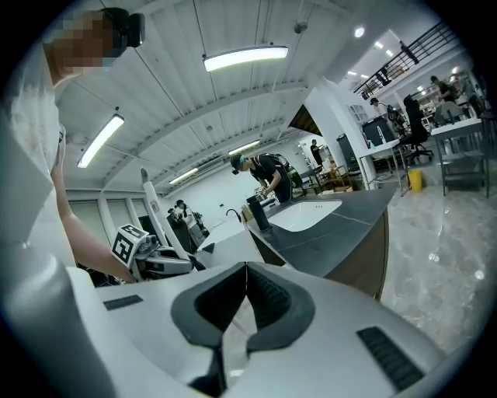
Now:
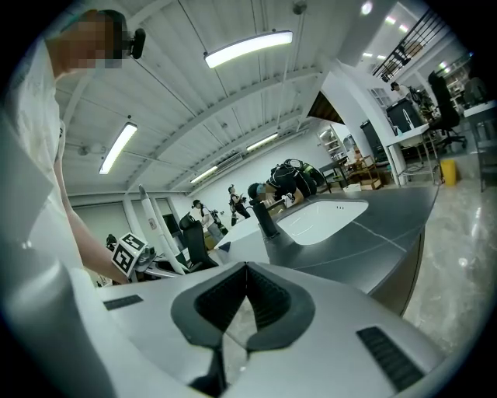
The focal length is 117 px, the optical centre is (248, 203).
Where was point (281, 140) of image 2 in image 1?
[262, 147]
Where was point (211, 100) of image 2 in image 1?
[200, 102]
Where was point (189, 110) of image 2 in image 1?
[177, 109]
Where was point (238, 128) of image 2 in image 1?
[222, 132]
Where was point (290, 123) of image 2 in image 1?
[271, 131]
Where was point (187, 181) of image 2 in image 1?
[166, 182]
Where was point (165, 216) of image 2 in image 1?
[140, 218]
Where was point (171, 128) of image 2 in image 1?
[156, 126]
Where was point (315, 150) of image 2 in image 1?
[293, 158]
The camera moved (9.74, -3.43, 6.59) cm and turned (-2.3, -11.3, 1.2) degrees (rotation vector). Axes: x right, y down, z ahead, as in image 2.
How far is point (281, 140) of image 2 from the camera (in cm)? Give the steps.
In image 1: (262, 147)
Lens distortion: too large to triangulate
Depth by eye: about 382.5 cm
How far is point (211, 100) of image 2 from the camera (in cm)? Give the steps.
In image 1: (200, 102)
Lens distortion: too large to triangulate
Depth by eye: about 169.3 cm
